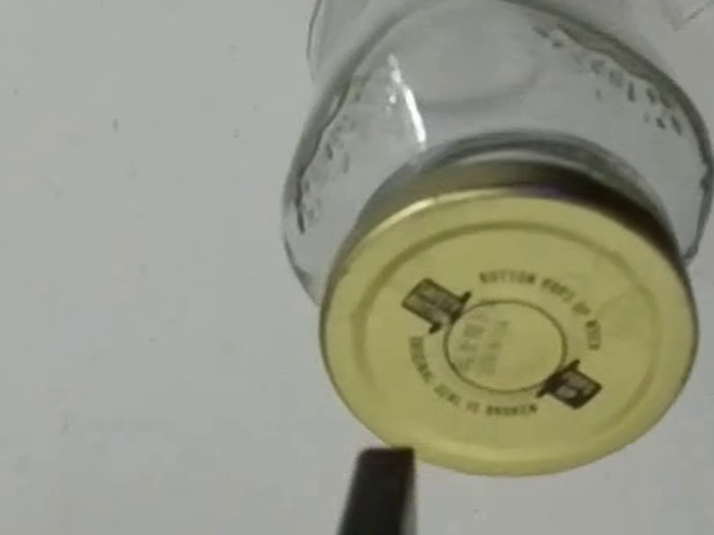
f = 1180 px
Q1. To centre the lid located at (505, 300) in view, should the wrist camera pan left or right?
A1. Right.

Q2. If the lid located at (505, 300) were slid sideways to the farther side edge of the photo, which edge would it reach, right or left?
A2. Left.

